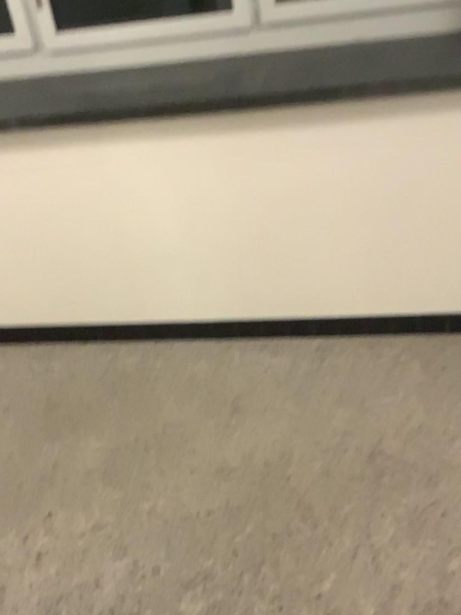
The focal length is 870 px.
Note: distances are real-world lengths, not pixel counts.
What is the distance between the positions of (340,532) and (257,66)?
160 centimetres

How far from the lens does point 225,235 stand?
320cm

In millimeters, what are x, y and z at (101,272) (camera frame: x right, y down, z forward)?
(-503, -137, 3374)

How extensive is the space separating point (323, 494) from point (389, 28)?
158 centimetres

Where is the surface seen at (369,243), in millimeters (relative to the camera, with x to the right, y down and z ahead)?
(490, -225, 3129)

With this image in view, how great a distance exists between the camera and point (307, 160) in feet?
9.83

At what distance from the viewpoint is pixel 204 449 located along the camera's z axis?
2.98 metres

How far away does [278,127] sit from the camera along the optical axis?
294 centimetres

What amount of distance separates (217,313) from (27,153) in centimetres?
93

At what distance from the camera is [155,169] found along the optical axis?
10.2 ft

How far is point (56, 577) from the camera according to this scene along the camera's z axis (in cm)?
259

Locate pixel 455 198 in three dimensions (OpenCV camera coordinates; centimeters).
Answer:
(75, -36, 298)

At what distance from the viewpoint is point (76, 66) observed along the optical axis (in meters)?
3.22

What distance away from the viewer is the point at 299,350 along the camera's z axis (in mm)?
3368

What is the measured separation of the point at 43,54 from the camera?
3.26 metres

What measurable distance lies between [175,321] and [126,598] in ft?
4.07
